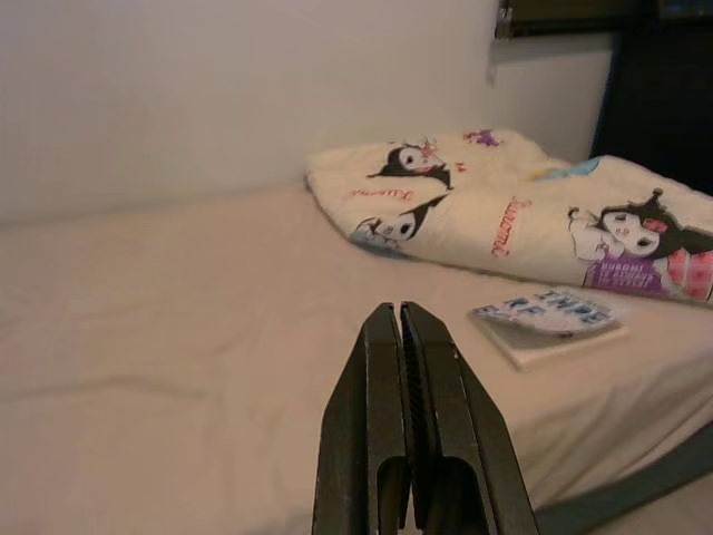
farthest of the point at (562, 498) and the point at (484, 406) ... The point at (562, 498)
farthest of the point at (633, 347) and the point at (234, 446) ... The point at (633, 347)
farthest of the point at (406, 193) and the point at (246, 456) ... The point at (406, 193)
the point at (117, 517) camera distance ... 46.9 centimetres
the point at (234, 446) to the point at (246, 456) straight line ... 2.3 centimetres
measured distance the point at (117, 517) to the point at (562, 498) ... 57.3 centimetres
